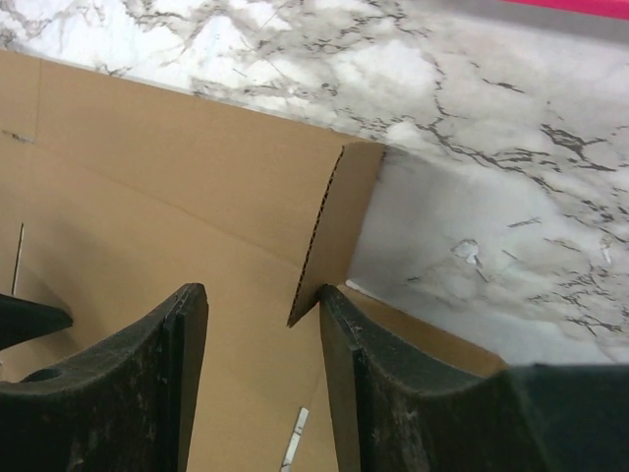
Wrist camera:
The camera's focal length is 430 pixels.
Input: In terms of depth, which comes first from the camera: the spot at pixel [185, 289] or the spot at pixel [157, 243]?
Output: spot at pixel [185, 289]
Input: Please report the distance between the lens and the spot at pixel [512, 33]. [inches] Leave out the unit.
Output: 5.9
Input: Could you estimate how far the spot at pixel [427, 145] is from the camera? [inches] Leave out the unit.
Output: 6.5
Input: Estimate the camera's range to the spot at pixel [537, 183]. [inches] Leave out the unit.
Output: 5.8
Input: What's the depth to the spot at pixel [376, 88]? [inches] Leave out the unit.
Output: 6.8
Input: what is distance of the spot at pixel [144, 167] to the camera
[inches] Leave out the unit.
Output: 9.3
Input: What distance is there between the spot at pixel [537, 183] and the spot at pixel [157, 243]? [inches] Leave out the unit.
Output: 7.3
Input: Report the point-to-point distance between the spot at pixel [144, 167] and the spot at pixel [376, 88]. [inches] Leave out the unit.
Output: 5.5
